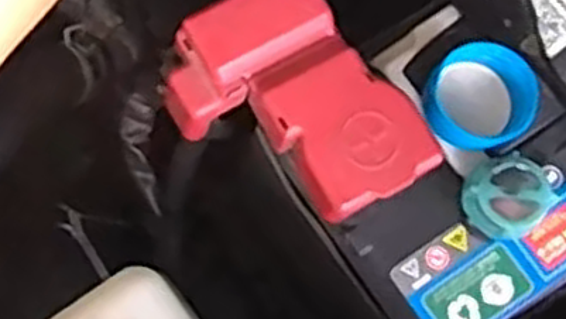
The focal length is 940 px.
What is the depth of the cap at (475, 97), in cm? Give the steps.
Endpoints: (423, 97), (541, 97)
Real size: about 4.7 cm
Size in pixels = 541 - 423 = 118 px
Depth = focal length * real size / size in pixels = 940 * 4.7 / 118 = 37.4 cm
